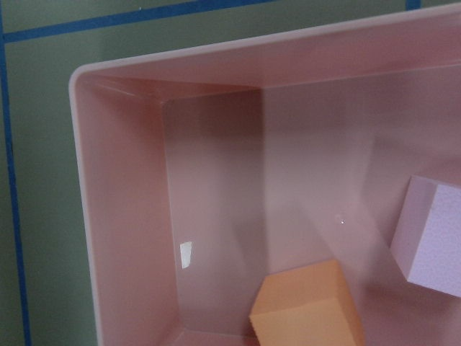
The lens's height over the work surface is 0.28 m.
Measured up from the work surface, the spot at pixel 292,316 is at 0.06 m.
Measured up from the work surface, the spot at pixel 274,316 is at 0.06 m.
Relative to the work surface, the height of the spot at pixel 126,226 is 0.06 m.
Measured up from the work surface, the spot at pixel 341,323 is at 0.06 m.
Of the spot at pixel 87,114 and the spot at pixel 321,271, the spot at pixel 321,271 is lower.
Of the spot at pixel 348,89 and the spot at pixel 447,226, the spot at pixel 447,226 is higher.
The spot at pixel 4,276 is 0.00 m above the work surface.
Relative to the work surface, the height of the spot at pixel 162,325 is 0.03 m.
